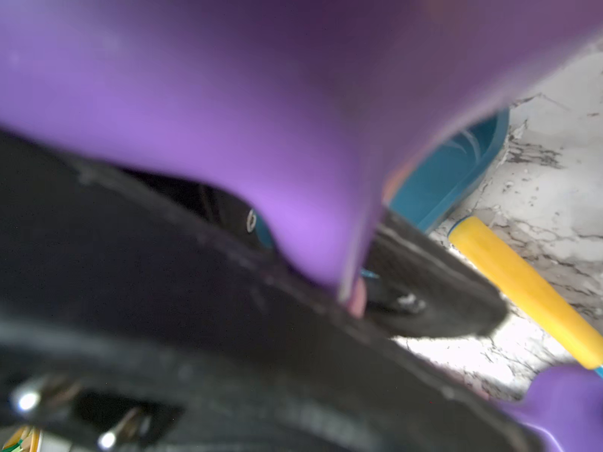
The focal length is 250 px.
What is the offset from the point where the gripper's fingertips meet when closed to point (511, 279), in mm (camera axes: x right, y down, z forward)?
(138, -17, 73)

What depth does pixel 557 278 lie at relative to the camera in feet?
0.566

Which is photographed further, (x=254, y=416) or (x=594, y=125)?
(x=594, y=125)

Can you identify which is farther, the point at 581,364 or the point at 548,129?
the point at 548,129

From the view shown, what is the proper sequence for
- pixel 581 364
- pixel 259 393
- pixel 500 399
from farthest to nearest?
pixel 500 399
pixel 581 364
pixel 259 393

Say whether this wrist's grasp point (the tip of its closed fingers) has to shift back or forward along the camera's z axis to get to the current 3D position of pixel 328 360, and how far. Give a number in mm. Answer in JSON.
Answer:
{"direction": "back", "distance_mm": 62}

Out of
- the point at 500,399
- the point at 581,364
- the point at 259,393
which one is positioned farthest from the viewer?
the point at 500,399

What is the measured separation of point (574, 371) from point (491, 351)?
42 mm

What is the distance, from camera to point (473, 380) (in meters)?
0.189

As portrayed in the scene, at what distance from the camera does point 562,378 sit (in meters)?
0.155

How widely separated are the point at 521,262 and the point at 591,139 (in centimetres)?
9.5

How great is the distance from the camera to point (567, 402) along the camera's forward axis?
0.148 metres

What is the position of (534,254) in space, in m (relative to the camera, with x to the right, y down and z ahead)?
(0.166, 0.019, 0.182)

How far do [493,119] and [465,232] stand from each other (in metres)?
0.073

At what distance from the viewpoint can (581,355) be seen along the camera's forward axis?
144mm

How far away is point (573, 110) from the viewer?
183 millimetres

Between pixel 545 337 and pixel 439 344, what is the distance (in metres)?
0.066

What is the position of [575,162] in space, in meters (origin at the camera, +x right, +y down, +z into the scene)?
(0.192, -0.041, 0.177)

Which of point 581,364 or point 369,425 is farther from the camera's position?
point 581,364

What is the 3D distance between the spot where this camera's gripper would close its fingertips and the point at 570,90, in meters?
0.260

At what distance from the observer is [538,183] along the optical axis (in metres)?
0.187

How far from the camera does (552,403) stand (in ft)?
0.499

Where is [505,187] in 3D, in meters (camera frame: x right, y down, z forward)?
(0.159, -0.028, 0.199)

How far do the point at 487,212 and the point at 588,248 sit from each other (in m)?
0.059

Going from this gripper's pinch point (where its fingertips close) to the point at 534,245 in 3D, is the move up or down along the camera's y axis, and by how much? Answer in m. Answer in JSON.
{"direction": "up", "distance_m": 0.037}

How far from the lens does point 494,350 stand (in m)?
0.185
